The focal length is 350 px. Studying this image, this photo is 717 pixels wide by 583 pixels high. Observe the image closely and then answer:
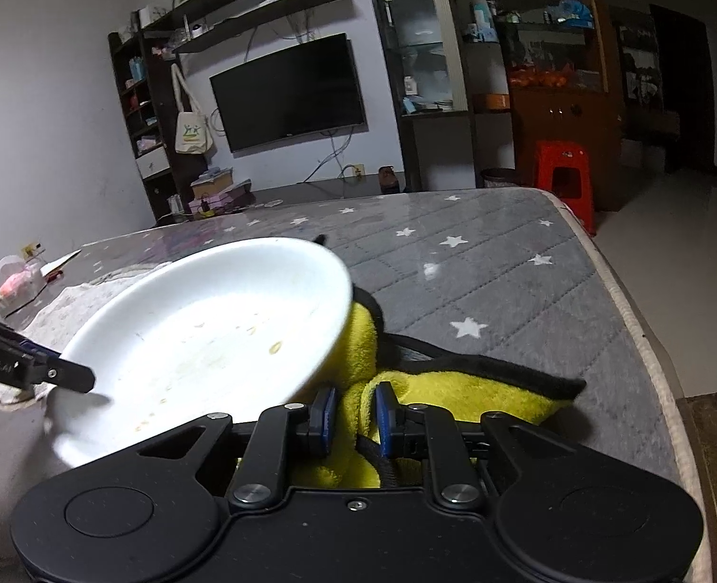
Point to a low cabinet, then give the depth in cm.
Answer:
(310, 190), 226.0 cm

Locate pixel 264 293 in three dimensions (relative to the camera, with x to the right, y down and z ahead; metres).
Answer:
(-0.072, 0.001, 0.267)

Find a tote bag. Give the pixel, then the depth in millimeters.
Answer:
(194,131), 2307 millimeters

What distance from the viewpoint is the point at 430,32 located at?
1494mm

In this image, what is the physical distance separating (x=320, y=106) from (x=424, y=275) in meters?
2.216

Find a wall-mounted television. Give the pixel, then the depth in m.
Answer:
(289, 90), 2.094 m

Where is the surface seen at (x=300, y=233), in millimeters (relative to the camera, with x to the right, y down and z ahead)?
(-73, -73, 440)

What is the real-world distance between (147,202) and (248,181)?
881mm

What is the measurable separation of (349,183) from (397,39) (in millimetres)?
969

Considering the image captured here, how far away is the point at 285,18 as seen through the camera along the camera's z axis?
1.838 metres

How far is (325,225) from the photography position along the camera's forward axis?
0.451 metres

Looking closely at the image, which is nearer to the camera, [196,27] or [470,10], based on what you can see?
[470,10]

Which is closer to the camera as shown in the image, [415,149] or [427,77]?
[427,77]

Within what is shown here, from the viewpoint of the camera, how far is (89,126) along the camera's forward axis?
1.831 meters

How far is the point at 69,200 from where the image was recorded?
5.830 feet

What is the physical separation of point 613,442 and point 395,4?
2059 millimetres

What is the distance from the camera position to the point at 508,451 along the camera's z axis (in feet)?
0.219

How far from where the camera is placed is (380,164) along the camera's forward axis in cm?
225.8

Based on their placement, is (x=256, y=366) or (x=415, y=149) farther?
(x=415, y=149)

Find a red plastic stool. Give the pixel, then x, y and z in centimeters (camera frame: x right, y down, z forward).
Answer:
(564, 178), at (115.1, -64.2, 168.1)

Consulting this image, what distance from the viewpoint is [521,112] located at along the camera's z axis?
1785 mm
